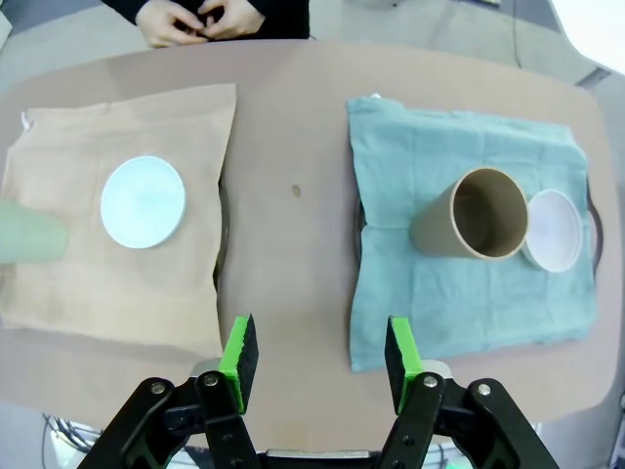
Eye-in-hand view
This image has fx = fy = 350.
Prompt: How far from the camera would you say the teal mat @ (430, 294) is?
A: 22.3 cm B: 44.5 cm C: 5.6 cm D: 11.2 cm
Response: B

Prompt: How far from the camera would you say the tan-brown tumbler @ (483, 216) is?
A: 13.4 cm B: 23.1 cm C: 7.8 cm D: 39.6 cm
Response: D

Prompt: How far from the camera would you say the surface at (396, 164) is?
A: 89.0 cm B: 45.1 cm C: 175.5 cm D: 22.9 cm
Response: B

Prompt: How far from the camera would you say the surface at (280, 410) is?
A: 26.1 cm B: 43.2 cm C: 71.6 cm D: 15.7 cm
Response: B

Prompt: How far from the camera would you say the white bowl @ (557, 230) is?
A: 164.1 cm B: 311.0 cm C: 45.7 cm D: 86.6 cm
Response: C

